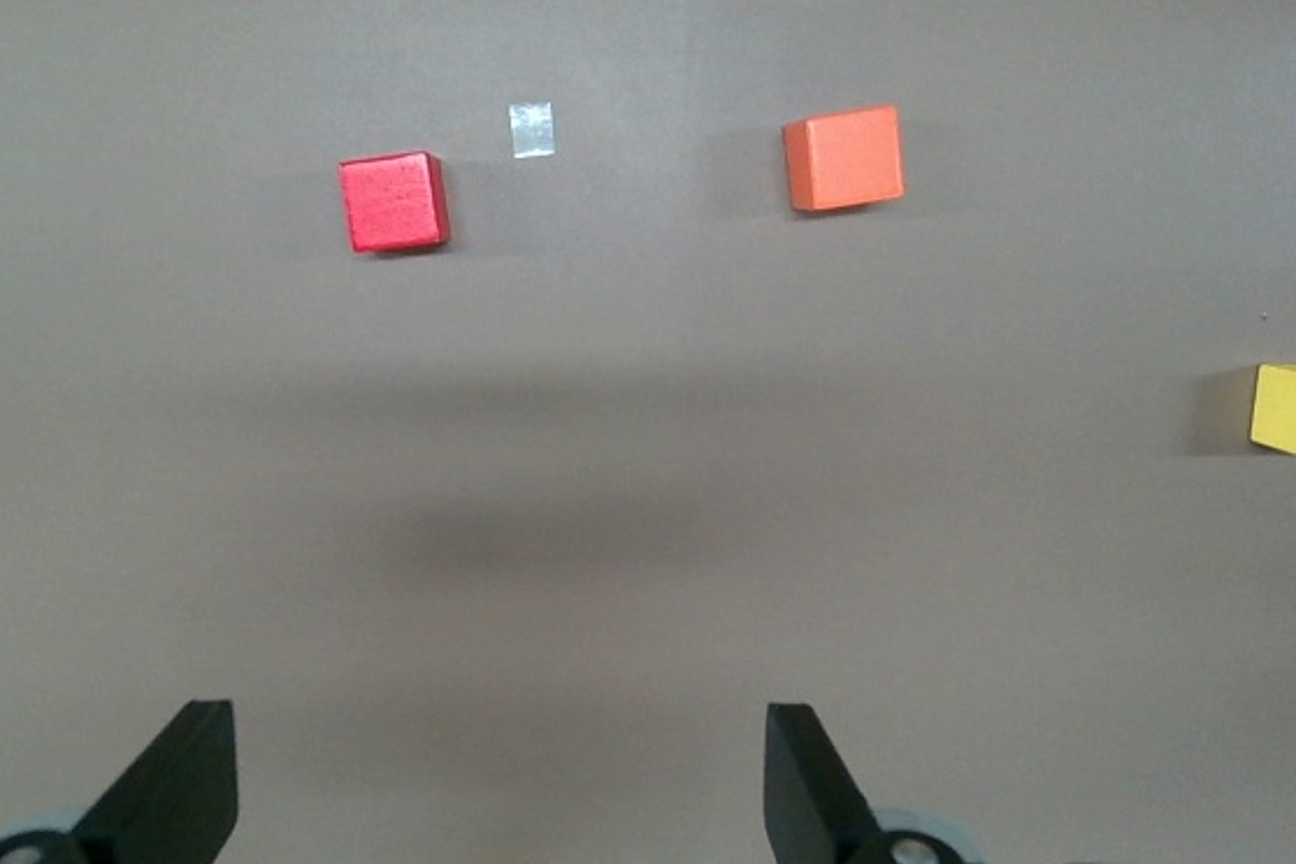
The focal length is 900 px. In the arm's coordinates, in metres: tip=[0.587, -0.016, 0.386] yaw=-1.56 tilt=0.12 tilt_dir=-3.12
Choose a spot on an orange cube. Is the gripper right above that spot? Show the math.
Orange cube: pixel (846, 159)
Going straight down, the gripper lands at: (542, 352)
Gap right in the picture ≈ 0.166 m
Gap up in the picture ≈ 0.111 m
Picture right, in the arm's axes = (cos(yaw), sin(yaw)) = (cos(-1.56), sin(-1.56)) = (0.011, -1.000)
Picture up, in the arm's axes = (-sin(yaw), cos(yaw)) = (1.000, 0.011)
Move = gap right · picture right + gap up · picture up = 0.166 · (0.011, -1.000) + 0.111 · (1.000, 0.011) = (0.113, -0.165) m
Target = tip + move = (0.587, -0.016) + (0.113, -0.165) = (0.700, -0.181) m
Length of the move = √(0.113² + (-0.165)²) = 0.200 m
Lined up (within 0.02 m)? 0.200 ≥ 0.02, so no
